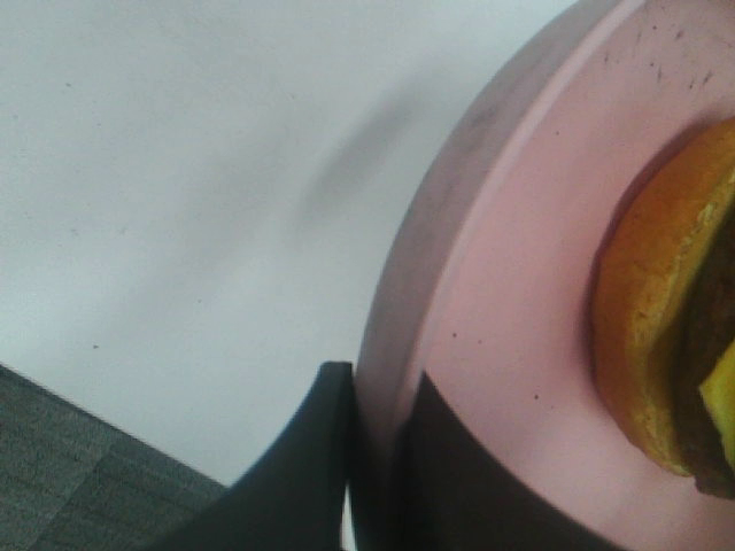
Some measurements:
The distance from the flat pink plate at [517, 276] to the burger at [660, 333] is 3.6 cm.
From the look of it, the flat pink plate at [517, 276] is 13.1 cm from the camera.
The distance from the spot at [510, 335] to the spot at [129, 214] is 14.9 cm.
The additional distance from the camera to the spot at [137, 101], beyond the burger at [660, 333], is 7.4 cm.
The camera sees the spot at [22, 207] at a depth of 19.4 cm.
